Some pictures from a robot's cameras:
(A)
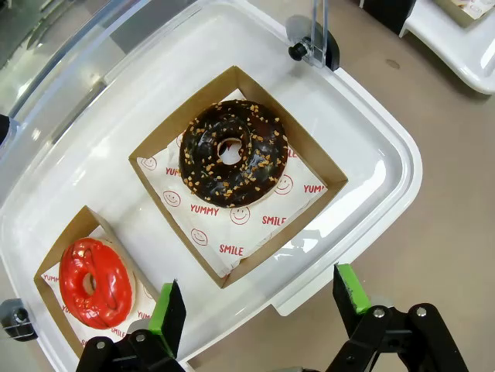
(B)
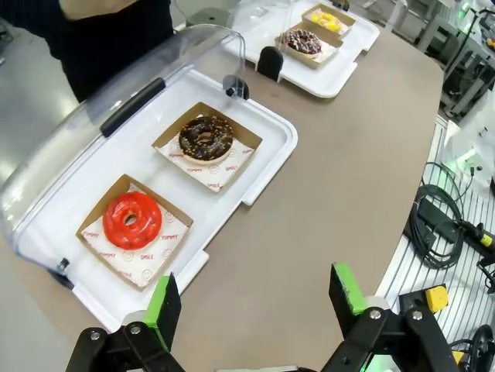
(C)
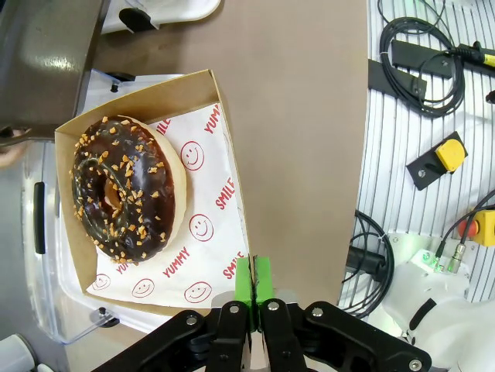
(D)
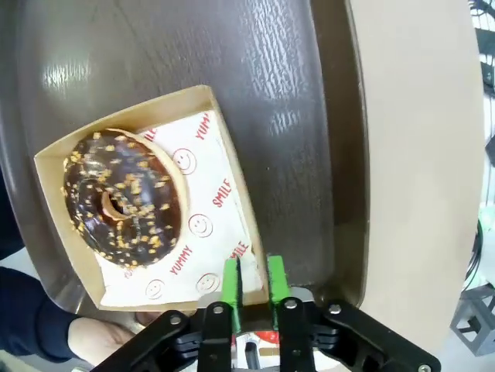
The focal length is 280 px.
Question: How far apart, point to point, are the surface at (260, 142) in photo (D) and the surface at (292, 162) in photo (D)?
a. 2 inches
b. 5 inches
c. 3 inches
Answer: a.

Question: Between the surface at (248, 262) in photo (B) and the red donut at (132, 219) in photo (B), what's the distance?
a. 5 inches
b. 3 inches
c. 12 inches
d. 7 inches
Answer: d.

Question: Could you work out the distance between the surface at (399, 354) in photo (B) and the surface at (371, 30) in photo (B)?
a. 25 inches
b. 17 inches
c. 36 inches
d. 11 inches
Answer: c.

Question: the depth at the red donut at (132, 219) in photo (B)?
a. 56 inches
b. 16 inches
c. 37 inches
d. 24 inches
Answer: b.

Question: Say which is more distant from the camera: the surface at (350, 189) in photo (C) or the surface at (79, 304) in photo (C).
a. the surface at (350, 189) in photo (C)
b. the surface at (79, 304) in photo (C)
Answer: b.

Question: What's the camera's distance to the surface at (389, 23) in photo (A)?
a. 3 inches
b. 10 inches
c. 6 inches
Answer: b.

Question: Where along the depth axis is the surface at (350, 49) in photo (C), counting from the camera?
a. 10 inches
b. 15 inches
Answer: b.

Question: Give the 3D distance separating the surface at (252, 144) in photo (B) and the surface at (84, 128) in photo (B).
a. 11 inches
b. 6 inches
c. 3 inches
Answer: a.

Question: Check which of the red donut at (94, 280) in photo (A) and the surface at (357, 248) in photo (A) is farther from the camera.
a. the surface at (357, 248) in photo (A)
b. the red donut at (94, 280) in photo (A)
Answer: b.

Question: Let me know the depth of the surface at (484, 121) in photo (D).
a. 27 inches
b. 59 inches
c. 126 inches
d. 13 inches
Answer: d.

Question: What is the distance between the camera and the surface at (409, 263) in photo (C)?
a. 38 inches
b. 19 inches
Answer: b.

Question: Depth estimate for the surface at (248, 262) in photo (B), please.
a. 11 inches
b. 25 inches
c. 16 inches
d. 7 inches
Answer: c.

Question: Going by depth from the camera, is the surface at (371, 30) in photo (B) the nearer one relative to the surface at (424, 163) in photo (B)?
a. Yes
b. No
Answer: b.

